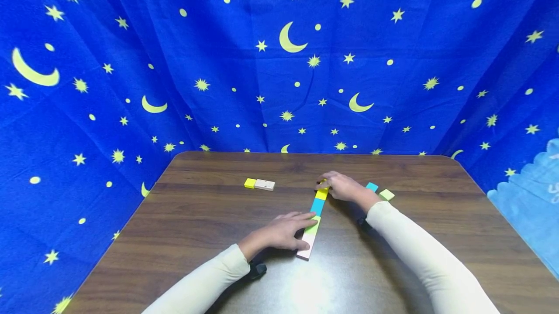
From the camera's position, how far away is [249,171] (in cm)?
69.8

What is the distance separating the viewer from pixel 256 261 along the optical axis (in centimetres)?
44.2

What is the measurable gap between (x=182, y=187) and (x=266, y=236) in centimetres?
37.7

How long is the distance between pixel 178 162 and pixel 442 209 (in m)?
0.854

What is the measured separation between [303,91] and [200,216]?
49.1 cm

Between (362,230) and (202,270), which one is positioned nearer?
(202,270)

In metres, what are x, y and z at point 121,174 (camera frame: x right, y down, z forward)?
(-0.413, 0.051, 0.534)

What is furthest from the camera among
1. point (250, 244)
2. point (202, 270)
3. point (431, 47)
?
point (431, 47)

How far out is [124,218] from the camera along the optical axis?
558mm

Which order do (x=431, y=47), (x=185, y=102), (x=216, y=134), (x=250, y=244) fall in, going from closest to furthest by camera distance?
(x=250, y=244) < (x=431, y=47) < (x=185, y=102) < (x=216, y=134)

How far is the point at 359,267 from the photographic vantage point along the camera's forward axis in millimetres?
456

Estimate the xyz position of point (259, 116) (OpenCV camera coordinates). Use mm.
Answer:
(-68, -145, 652)

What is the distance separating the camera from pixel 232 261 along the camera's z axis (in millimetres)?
374

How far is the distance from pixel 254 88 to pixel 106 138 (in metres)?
0.398

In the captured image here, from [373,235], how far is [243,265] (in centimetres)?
32.3

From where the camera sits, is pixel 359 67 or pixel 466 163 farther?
pixel 466 163

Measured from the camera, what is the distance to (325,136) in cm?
71.5

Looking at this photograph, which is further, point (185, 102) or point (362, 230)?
point (185, 102)

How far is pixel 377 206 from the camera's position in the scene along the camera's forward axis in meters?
0.442

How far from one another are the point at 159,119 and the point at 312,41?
1.768ft

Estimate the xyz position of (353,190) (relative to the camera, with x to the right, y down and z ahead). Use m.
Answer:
(0.180, 0.092, 0.514)

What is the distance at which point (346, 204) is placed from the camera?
57.2 centimetres

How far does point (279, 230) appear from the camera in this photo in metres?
0.436
